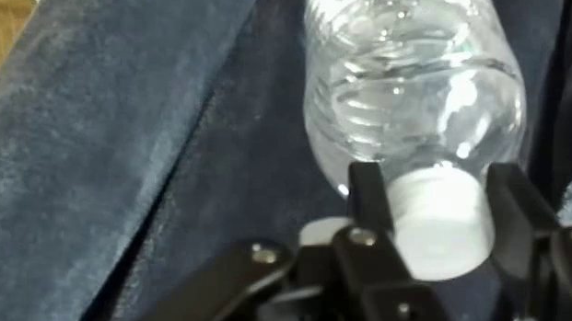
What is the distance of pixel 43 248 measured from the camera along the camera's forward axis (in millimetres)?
183

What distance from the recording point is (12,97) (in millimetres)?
188

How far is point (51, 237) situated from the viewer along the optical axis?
0.184m

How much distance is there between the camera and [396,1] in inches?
7.41

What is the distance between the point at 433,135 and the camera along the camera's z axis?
0.170 m

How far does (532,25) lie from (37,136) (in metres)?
0.280

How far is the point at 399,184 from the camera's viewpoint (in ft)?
0.532

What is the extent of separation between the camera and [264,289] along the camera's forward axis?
0.370 ft

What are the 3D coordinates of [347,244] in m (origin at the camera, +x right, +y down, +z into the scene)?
(0.011, 0.015, 0.125)

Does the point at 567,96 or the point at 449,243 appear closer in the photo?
the point at 449,243

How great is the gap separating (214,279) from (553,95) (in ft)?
0.986

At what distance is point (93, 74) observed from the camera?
7.65 inches

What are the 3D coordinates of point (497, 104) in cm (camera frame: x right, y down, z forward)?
(5.5, -1.5, 17.3)

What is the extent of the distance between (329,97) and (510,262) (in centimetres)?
6.7

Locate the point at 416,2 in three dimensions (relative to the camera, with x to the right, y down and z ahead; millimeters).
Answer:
(37, -44, 187)

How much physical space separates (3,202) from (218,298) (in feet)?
0.314

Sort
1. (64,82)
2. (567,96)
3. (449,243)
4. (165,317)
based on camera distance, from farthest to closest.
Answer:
(567,96)
(64,82)
(449,243)
(165,317)

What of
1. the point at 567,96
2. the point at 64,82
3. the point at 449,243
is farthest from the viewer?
the point at 567,96

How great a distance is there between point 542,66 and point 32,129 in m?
0.276

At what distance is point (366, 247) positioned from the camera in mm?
124

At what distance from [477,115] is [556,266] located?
0.201ft

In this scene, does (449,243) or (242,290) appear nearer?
(242,290)
